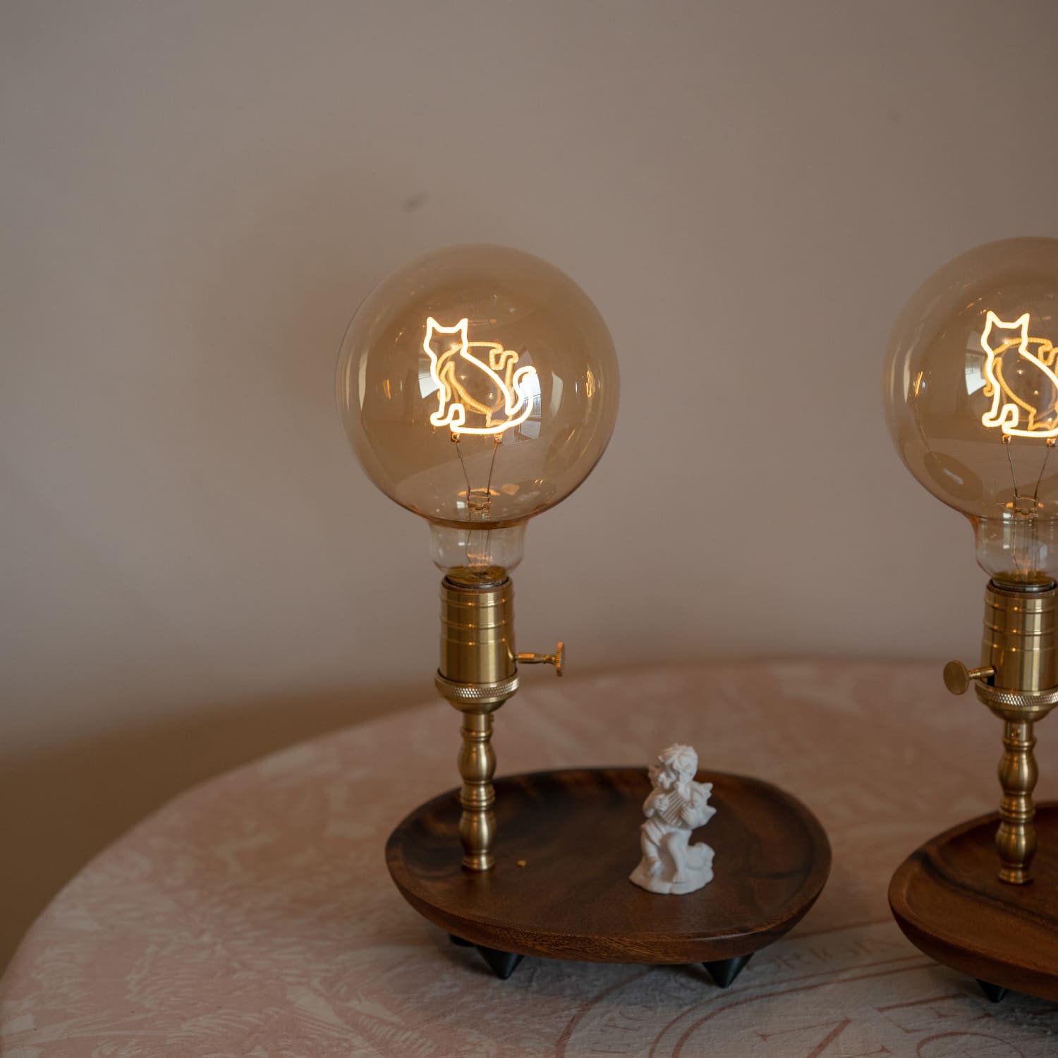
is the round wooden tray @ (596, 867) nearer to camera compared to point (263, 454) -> Yes
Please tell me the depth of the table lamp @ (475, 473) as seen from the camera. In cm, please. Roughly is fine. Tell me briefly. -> The table lamp @ (475, 473) lies at roughly 81 centimetres from the camera.
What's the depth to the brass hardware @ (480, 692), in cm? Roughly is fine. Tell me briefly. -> Relative to the camera, the brass hardware @ (480, 692) sits at a depth of 81 centimetres.
